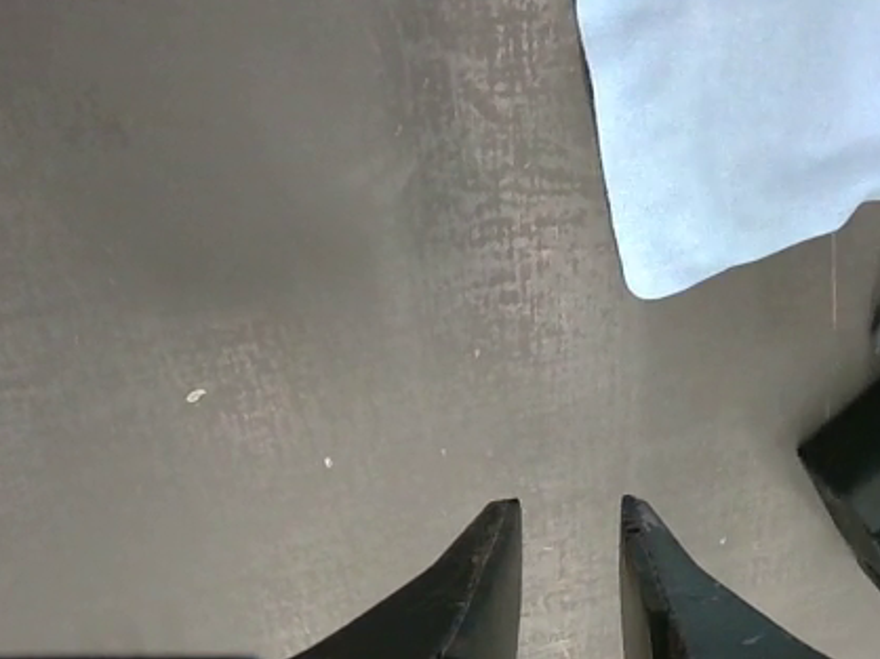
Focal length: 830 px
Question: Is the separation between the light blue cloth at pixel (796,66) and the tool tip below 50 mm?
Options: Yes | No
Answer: No

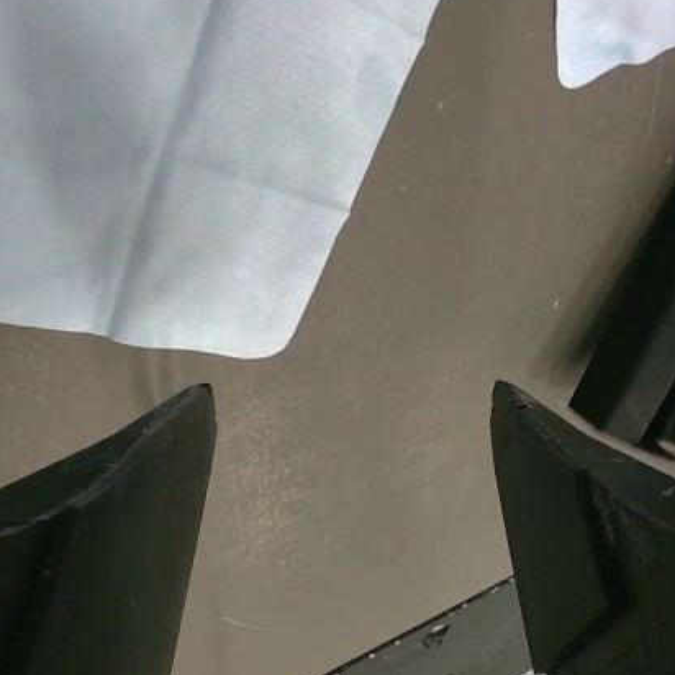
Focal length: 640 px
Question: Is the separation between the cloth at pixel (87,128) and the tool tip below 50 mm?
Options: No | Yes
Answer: No

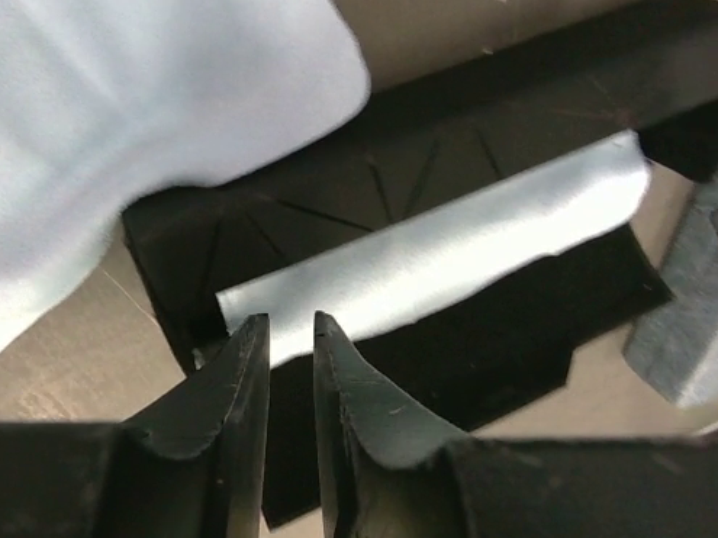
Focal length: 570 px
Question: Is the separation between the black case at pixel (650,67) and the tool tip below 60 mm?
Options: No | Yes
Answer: No

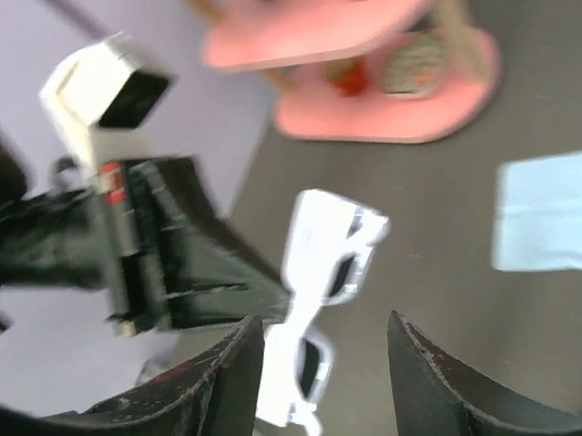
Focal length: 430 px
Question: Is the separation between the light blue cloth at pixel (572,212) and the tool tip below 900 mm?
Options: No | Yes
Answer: Yes

